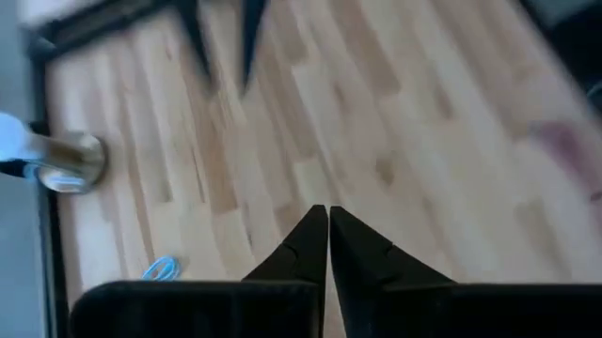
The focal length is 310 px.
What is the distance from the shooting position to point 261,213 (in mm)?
409

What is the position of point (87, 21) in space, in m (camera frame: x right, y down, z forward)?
(-0.392, -0.275, 0.549)

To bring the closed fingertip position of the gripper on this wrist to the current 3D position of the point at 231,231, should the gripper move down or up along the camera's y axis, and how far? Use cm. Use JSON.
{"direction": "down", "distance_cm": 6.2}

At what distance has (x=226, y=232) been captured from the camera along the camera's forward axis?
16.21 inches

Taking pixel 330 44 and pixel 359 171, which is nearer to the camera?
pixel 359 171

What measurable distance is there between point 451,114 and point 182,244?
402mm

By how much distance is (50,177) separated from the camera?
18.04 inches

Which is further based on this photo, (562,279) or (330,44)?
(330,44)

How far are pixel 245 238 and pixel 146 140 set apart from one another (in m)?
0.229

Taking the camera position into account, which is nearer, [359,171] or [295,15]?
[359,171]

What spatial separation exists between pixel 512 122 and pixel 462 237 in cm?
15.9

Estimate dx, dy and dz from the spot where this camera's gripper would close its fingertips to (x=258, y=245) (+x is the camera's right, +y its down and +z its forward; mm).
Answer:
(-69, 78, 290)

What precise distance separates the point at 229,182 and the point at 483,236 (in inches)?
12.96

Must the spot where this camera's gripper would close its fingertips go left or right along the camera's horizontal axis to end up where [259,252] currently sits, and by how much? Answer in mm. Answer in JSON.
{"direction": "left", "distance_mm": 67}

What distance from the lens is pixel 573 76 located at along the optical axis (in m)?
0.378

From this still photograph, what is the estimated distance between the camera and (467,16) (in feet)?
1.407

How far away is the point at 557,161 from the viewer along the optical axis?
14.03 inches

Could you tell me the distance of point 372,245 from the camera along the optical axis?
0.075m

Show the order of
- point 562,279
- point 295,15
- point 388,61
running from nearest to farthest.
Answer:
point 562,279
point 388,61
point 295,15

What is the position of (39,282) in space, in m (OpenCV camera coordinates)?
(-0.371, 0.156, 0.425)

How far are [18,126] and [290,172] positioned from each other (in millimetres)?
333

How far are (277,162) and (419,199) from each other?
0.629 ft

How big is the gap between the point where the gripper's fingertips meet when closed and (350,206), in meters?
0.286

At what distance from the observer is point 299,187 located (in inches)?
16.10

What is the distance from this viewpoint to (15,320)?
0.429m

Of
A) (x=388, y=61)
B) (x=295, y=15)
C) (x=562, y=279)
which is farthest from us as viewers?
(x=295, y=15)

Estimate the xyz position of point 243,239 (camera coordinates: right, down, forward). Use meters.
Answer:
(-0.080, 0.091, 0.404)
